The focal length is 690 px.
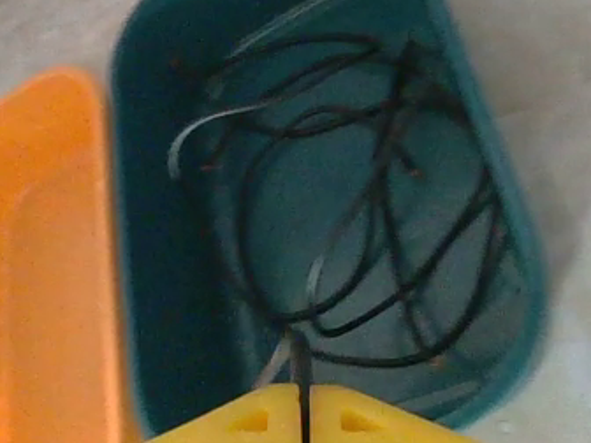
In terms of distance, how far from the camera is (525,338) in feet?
0.663

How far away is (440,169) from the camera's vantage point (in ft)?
0.981

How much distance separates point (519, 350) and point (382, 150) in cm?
13.5

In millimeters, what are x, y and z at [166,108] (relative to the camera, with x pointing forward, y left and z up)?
(356, 67, 59)

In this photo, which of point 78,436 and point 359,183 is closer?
point 359,183

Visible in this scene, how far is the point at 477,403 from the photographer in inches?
8.03

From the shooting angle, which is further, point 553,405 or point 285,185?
point 285,185

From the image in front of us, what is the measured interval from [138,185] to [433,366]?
0.151m

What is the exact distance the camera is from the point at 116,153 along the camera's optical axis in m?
0.317

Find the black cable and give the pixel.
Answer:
[349,208]

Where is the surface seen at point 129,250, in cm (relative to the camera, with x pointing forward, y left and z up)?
(29.8, 7.1, -1.2)

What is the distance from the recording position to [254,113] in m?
0.364

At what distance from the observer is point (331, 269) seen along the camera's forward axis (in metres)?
0.316

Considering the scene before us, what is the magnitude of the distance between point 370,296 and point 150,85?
0.509 ft

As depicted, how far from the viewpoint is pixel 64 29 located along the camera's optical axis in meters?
0.491

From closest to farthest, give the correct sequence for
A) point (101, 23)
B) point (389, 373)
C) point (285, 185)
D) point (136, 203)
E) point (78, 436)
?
point (389, 373), point (136, 203), point (285, 185), point (78, 436), point (101, 23)

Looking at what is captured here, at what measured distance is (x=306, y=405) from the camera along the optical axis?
85 millimetres
